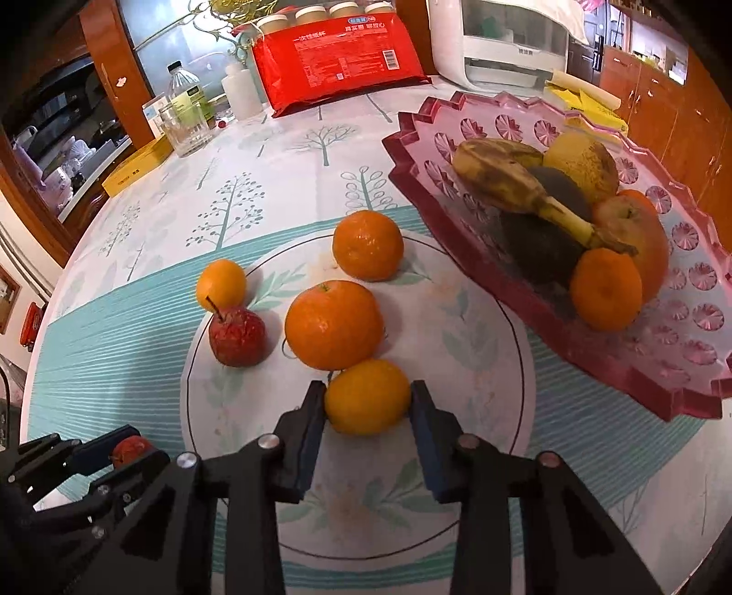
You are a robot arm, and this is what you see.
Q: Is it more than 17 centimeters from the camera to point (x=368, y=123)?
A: Yes
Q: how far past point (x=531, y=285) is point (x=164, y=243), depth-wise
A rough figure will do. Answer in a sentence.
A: Point (x=164, y=243) sits deeper in the scene than point (x=531, y=285), by 11 centimeters.
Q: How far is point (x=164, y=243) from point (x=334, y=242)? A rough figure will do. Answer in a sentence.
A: Point (x=164, y=243) and point (x=334, y=242) are 21 centimeters apart.
